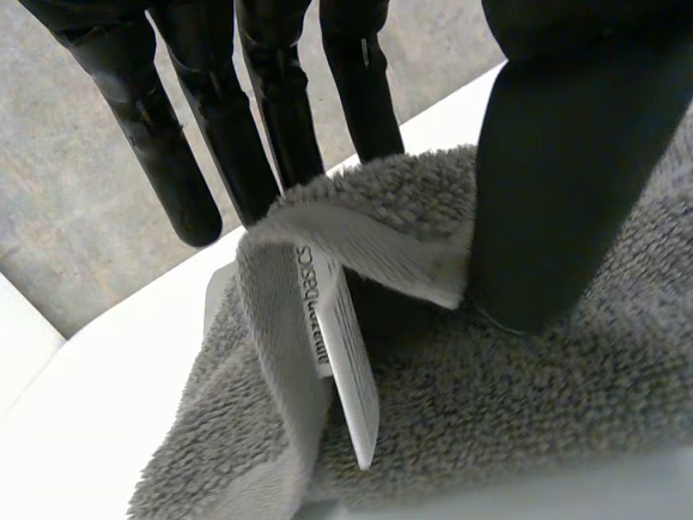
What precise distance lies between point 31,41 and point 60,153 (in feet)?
0.435

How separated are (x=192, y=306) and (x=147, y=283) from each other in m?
0.180

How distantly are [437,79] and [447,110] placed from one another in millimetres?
71

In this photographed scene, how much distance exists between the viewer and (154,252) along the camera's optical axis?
66.6 cm

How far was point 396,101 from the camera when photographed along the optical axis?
2.161ft

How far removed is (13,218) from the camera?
62.0 cm

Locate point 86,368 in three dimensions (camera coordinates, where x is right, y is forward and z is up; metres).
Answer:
(-0.297, 0.533, -0.124)

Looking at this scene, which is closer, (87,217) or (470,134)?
(470,134)

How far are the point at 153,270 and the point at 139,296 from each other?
0.043 m

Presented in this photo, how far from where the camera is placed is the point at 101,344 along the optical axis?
1.876ft

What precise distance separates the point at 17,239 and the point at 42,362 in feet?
0.556

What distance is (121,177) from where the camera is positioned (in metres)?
0.628

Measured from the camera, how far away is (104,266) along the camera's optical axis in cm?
66.0

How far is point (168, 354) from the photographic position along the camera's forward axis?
46.7 cm

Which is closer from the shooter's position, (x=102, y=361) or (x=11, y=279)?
(x=102, y=361)

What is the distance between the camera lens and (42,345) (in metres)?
0.633

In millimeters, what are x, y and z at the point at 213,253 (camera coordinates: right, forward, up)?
(-180, 639, 9)

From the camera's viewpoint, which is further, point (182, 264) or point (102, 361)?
point (182, 264)

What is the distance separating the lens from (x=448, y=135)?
0.540 meters

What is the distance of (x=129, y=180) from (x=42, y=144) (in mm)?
111

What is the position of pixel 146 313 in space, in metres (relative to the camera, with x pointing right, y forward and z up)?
(-0.251, 0.589, -0.067)
